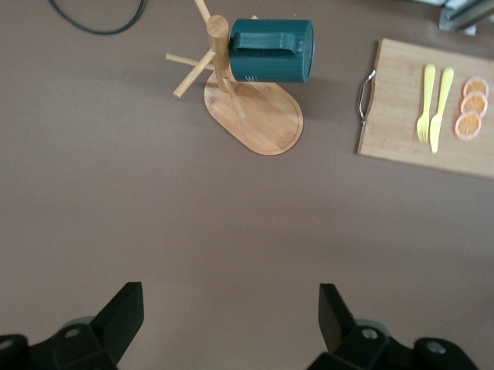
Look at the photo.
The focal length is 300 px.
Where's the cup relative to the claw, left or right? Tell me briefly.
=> The answer is right.
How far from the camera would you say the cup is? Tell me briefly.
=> Estimated at 36.2cm.
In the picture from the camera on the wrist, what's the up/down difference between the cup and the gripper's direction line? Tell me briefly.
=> Looks like 21.2cm up.
